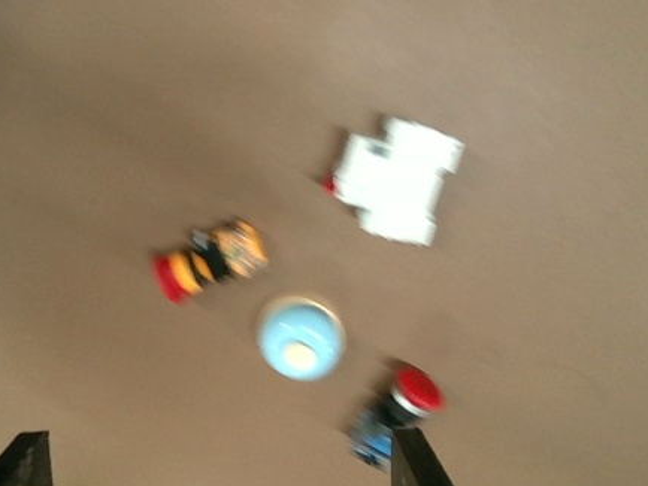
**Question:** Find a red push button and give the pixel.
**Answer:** (x=397, y=413)

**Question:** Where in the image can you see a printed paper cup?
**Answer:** I can't see the printed paper cup here.

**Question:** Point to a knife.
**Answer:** I can't answer that: there isn't a knife in the photo.

